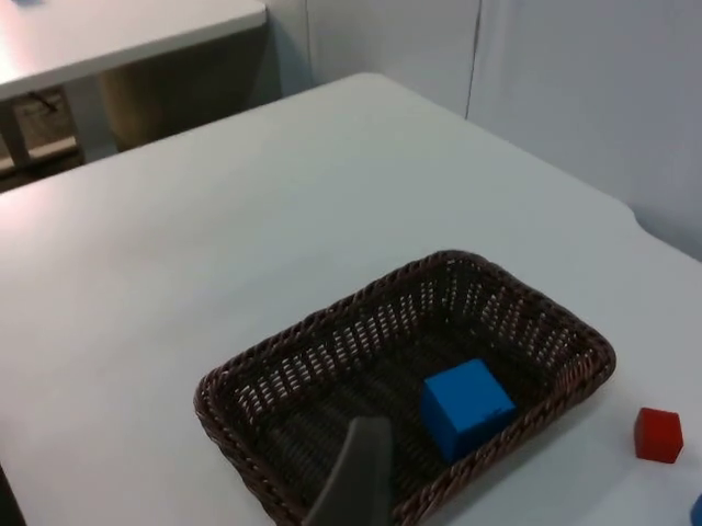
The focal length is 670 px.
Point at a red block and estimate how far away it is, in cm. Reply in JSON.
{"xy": [656, 430], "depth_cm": 51.9}
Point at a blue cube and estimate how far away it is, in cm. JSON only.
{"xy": [466, 406], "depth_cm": 48.9}
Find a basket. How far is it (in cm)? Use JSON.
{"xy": [276, 408], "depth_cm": 54.6}
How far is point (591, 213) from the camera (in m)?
0.781
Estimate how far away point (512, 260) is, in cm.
71.6
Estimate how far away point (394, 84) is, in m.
1.030
